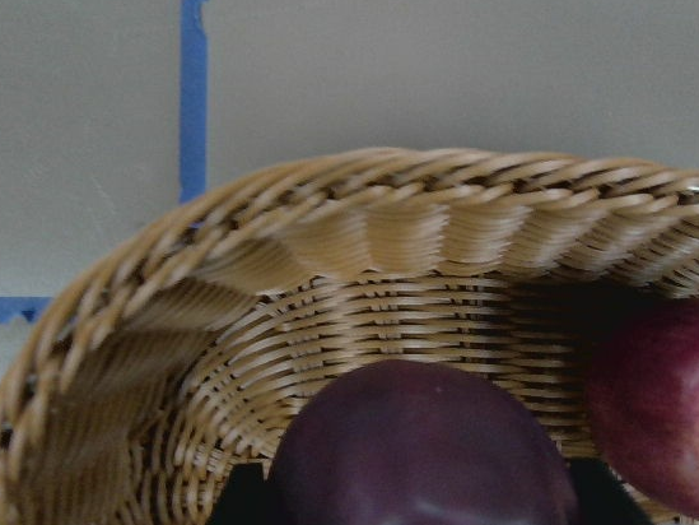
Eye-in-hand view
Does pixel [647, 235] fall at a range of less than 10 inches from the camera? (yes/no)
yes
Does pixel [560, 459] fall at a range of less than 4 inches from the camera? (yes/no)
no
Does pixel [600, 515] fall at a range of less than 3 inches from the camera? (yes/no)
no
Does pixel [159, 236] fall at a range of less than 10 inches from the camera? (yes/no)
yes
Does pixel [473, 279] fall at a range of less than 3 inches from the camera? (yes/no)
no
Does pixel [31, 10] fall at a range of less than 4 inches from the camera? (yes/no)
no
